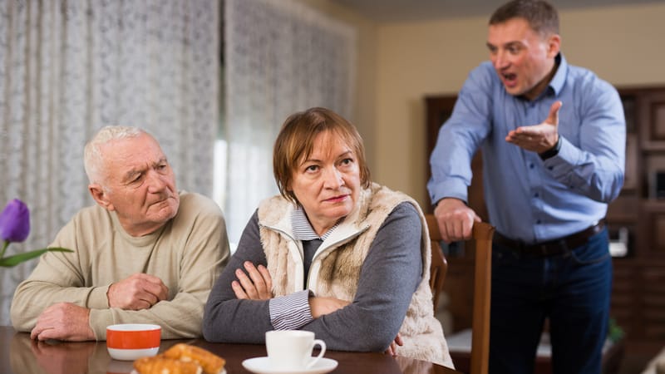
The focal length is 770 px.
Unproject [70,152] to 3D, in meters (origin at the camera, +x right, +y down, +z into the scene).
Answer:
(-1.32, -0.17, 3.88)

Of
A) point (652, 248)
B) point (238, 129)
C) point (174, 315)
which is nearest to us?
point (174, 315)

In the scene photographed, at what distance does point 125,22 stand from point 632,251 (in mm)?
4413

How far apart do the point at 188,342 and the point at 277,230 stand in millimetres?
316

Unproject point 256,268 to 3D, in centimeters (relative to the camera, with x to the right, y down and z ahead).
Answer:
(-18, 19, 178)

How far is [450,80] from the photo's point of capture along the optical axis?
7.09 meters

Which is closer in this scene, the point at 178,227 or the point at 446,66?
the point at 178,227

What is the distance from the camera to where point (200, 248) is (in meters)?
1.90

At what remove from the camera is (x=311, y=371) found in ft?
3.67

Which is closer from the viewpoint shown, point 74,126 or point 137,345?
point 137,345

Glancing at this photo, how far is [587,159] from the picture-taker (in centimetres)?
221

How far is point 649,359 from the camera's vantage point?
6059 millimetres

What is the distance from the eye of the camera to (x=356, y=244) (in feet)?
5.57

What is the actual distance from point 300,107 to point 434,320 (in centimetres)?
438

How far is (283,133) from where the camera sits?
172 centimetres

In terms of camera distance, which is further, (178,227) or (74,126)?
(74,126)

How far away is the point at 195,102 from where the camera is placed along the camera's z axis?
4797mm

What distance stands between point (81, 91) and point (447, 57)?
4001 mm

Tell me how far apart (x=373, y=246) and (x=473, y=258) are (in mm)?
5101

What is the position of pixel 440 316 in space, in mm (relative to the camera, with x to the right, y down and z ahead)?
(851, 1015, 6059)

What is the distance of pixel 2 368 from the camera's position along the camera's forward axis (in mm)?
1346

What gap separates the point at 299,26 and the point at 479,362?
4.61 meters

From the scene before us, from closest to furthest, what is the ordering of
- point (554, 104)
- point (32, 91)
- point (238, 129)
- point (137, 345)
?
point (137, 345) < point (554, 104) < point (32, 91) < point (238, 129)
